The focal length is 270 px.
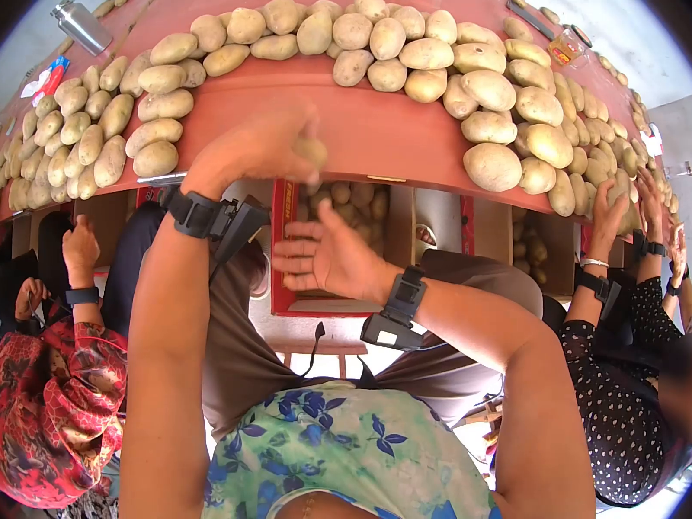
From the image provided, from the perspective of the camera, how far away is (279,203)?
49.6 cm

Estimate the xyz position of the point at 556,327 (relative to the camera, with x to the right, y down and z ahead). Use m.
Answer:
(0.332, 0.100, 0.312)

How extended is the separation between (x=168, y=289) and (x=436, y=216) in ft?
2.35

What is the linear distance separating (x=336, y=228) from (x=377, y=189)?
0.39 m

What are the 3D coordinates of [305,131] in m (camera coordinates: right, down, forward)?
(-0.045, -0.145, 0.275)

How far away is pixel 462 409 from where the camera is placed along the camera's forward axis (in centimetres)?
33.2

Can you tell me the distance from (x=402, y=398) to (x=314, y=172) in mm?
270

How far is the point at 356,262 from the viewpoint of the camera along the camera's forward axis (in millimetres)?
303

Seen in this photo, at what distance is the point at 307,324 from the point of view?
0.73m

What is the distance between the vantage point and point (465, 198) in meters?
0.74

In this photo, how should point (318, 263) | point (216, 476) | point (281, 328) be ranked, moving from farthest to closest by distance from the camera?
point (281, 328) → point (318, 263) → point (216, 476)

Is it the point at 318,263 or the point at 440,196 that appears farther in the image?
the point at 440,196

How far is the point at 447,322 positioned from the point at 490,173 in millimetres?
198

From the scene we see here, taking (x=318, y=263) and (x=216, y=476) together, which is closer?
(x=216, y=476)

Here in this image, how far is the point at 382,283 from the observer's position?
30.0 centimetres

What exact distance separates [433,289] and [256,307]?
55.9 centimetres

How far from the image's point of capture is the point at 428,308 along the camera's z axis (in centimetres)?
28.2

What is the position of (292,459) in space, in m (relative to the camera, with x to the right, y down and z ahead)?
(-0.047, 0.177, 0.185)

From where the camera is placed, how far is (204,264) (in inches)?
9.16

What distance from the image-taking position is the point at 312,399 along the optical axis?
0.26 m

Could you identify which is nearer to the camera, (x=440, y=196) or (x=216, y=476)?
(x=216, y=476)

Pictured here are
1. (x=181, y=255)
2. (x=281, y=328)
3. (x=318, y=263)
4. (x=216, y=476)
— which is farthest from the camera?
(x=281, y=328)

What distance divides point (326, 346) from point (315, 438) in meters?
0.51
